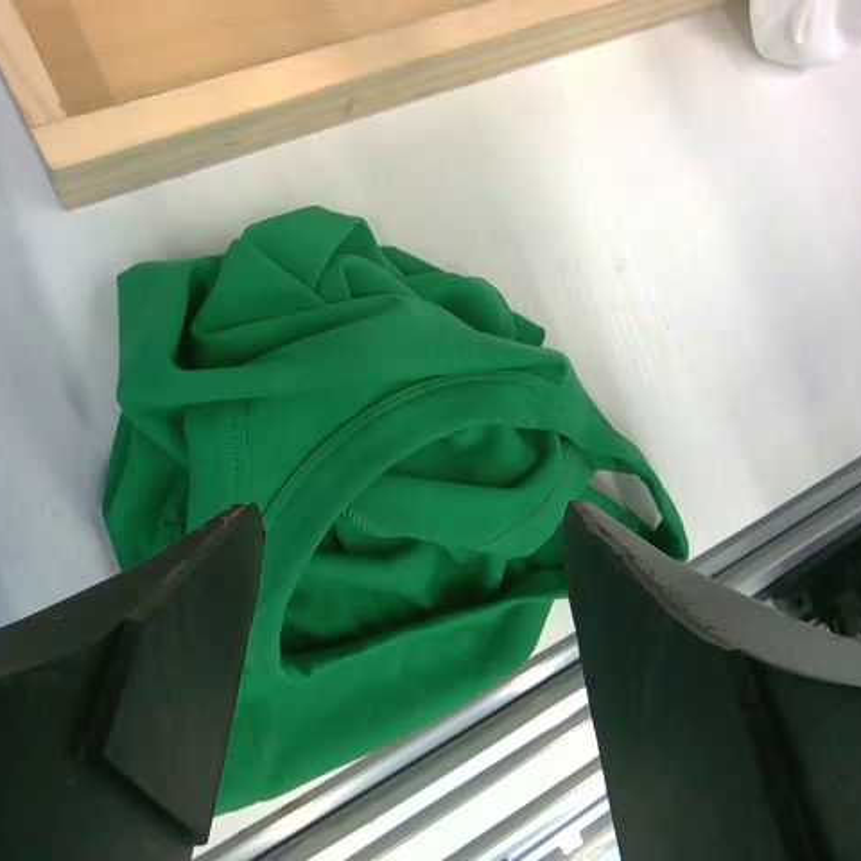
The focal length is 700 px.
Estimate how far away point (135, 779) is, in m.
0.084
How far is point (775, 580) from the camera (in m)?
0.426
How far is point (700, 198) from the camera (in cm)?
40.9
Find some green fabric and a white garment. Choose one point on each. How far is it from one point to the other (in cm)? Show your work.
Green fabric: at (338, 384), depth ≈ 25.7 cm
White garment: at (797, 31), depth ≈ 38.7 cm
Difference in the image plane ≈ 31.9 cm
Depth difference = 38.7 − 25.7 = 13.0 cm
Distance = √(difference in the image plane² + depth difference²) = √(31.9² + 13.0²) = 34.4 cm
